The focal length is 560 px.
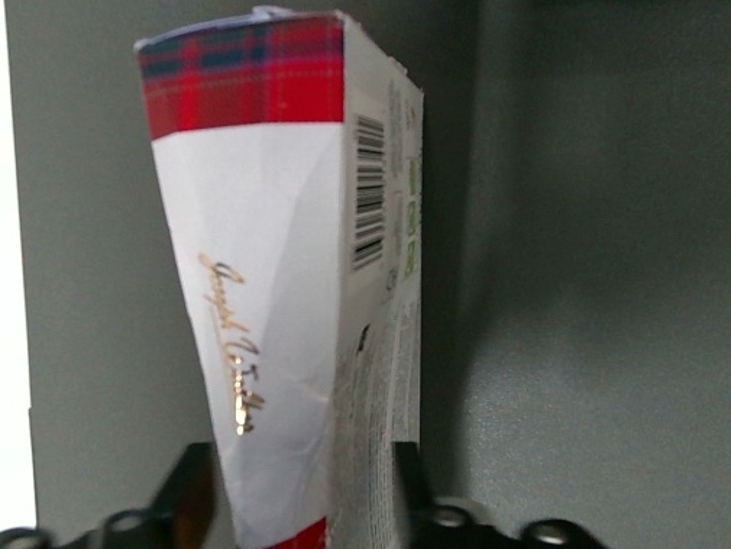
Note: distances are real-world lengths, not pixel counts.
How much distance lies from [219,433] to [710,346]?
151 millimetres

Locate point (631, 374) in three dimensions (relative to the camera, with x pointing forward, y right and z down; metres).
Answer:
(0.182, 0.085, 0.032)

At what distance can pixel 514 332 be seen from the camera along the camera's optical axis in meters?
0.190

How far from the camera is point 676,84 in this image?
0.166 m

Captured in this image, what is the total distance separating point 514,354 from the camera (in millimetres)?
191

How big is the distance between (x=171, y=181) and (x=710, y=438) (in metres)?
0.177

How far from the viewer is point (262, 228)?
0.301 feet

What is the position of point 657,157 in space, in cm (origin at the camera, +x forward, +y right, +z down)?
(17.0, 8.6, -3.5)

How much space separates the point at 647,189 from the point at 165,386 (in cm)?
19.4

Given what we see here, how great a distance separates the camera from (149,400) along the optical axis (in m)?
0.236

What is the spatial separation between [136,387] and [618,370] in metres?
0.189

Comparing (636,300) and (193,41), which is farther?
(636,300)

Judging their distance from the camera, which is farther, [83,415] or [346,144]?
[83,415]

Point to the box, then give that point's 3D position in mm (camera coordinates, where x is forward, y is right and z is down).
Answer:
(291, 291), at (94, -13, 3)

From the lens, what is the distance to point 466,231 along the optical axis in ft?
0.617

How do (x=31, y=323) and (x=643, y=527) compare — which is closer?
(x=643, y=527)

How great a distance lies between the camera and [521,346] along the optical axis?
0.190 metres

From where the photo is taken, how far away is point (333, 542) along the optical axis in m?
0.110
